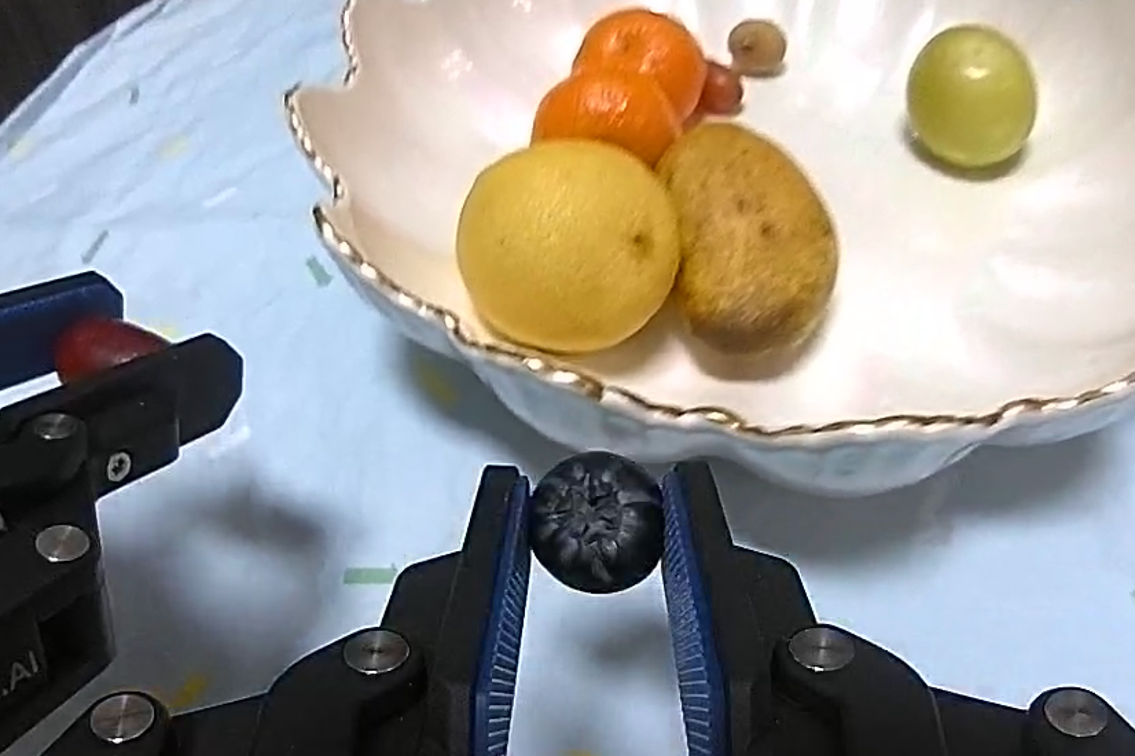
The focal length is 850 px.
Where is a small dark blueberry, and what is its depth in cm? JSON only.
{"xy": [598, 520], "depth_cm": 11.6}
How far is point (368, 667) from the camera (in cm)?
7.6
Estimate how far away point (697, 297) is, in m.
0.21
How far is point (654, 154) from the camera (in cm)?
24.7
